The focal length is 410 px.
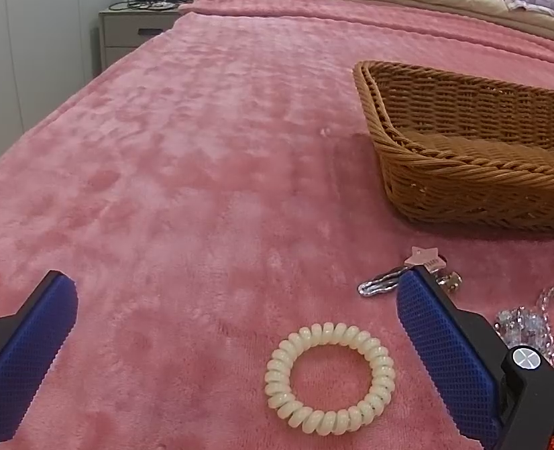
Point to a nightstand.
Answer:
[131, 39]

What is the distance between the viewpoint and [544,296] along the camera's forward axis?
212mm

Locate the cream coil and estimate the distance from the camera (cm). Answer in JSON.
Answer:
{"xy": [330, 377], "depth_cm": 17.1}

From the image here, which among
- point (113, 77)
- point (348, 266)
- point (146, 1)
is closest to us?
point (348, 266)

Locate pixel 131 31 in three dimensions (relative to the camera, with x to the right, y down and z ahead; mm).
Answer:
(-610, -802, 1523)

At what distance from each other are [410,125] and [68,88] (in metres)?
1.495

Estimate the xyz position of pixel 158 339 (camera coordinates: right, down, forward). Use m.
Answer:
(-0.052, 0.053, 0.177)

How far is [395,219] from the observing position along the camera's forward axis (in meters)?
0.267

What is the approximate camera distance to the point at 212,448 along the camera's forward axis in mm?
139

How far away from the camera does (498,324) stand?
194 mm

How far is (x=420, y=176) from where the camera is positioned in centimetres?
22.3

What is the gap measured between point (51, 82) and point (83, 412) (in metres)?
1.517

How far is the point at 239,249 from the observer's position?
231 mm

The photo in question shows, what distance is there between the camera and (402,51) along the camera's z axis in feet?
2.307

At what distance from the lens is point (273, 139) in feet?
1.137

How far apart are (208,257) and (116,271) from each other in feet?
0.166

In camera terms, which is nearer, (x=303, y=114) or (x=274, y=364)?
(x=274, y=364)

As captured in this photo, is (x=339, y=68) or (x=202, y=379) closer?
(x=202, y=379)

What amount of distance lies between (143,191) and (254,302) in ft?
0.389
